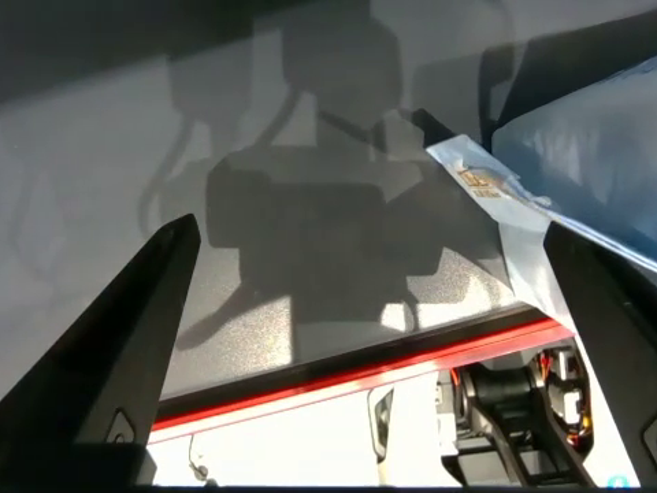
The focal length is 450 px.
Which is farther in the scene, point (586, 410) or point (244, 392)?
point (586, 410)

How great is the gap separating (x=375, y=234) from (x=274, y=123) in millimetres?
60

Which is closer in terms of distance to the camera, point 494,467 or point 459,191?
point 459,191

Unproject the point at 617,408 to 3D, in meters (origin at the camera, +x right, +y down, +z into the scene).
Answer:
(0.063, 0.035, 0.095)

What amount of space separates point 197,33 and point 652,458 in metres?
0.192

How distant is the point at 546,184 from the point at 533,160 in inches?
0.49

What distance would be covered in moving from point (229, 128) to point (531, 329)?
14.8 cm

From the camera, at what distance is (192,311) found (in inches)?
7.37

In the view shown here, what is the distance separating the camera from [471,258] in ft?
0.596

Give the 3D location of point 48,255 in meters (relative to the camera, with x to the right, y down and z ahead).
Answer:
(-0.115, 0.004, 0.188)

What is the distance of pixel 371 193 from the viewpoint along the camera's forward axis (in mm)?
181

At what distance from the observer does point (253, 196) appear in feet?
0.600

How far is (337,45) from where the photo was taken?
0.176 metres

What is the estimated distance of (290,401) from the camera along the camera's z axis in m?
0.190

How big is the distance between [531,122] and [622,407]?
95mm

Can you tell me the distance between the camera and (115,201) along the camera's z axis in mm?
185

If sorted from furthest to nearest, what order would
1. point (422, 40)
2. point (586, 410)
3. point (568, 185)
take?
1. point (586, 410)
2. point (422, 40)
3. point (568, 185)

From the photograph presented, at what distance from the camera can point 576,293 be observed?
0.108m

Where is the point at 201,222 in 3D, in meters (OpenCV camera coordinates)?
(-0.051, -0.009, 0.184)

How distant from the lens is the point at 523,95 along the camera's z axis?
0.572ft

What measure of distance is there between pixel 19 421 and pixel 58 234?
136 mm

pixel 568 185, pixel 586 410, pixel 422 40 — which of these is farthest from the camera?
pixel 586 410
